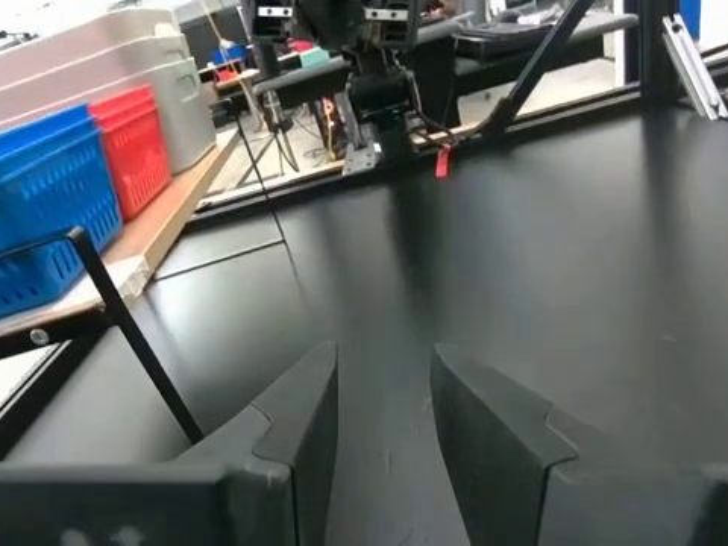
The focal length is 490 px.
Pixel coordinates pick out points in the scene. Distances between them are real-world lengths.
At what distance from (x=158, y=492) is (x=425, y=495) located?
0.215 m

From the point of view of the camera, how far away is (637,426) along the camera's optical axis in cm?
22.4

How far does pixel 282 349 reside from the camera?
0.346 metres

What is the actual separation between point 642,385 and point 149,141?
1.206ft

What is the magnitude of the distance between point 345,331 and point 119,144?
0.676ft

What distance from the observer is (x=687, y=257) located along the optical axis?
303 mm

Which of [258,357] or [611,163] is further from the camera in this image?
[611,163]

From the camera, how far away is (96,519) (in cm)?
3.5

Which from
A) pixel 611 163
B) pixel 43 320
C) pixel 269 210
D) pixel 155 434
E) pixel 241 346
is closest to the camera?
pixel 43 320

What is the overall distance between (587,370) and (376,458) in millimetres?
117

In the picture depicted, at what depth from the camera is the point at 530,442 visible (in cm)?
6.5

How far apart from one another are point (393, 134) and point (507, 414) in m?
0.604

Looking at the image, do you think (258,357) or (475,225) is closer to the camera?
(258,357)

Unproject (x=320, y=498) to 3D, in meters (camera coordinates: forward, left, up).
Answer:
(0.079, 0.007, -0.037)

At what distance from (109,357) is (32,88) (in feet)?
0.735

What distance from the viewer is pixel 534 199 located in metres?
0.411

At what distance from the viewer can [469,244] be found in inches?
15.15

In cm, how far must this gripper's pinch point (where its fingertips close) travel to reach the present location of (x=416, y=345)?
20.3

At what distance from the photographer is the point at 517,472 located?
2.60 inches

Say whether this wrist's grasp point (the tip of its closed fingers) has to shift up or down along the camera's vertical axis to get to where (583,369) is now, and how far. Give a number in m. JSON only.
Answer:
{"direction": "down", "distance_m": 0.030}

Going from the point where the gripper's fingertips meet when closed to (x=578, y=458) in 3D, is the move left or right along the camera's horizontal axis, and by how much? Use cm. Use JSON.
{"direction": "right", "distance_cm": 2.1}

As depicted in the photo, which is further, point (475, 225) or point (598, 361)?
point (475, 225)

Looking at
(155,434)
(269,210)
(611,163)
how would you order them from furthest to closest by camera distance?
(269,210) > (611,163) > (155,434)

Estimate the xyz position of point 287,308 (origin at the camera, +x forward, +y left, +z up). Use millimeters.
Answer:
(388, 61, -28)

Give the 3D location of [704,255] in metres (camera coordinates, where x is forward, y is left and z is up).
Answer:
(0.300, -0.202, 0.010)

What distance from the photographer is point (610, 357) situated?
0.260m

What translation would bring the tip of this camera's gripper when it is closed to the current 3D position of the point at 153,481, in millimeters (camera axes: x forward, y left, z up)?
(-75, 20, 5)
